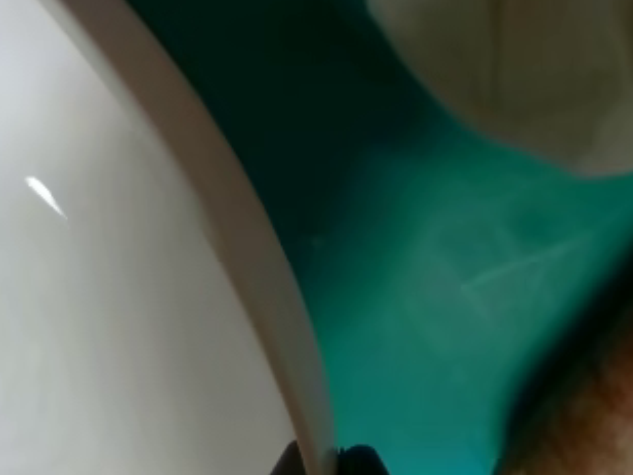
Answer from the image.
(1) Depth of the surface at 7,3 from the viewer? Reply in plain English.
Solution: 3.8 in from the camera.
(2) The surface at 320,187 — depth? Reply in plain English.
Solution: Somewhere near 5.1 in.
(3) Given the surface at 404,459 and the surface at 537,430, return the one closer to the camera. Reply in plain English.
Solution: The surface at 537,430 is closest.
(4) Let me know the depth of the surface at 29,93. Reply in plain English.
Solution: The surface at 29,93 sits about 4.1 in away.
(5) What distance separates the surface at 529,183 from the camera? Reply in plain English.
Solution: Looks like 4.6 in.
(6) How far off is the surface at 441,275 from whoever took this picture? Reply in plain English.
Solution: Around 5.2 in.
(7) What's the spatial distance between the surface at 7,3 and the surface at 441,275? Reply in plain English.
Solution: 3.5 in
